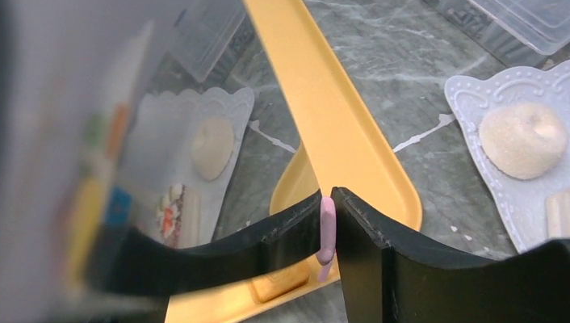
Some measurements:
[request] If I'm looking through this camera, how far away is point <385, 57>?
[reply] around 31.4 cm
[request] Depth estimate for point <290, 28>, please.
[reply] around 32.1 cm
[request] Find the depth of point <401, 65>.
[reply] around 31.1 cm
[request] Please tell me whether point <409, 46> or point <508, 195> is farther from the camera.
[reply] point <409, 46>
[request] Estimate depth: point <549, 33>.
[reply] around 28.2 cm
